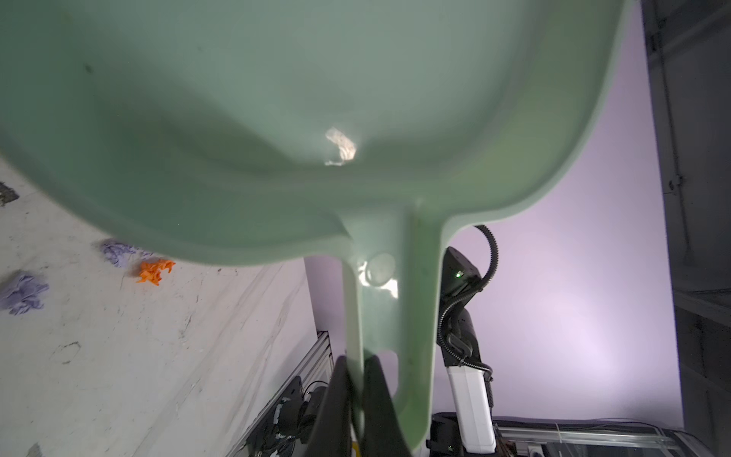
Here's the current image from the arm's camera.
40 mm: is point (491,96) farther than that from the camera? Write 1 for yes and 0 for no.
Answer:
1
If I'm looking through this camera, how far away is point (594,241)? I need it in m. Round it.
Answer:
0.66 m
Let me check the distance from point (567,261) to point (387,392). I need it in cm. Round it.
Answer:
80 cm
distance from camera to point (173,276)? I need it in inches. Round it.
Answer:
16 in
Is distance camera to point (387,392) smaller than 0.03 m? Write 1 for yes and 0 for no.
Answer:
0
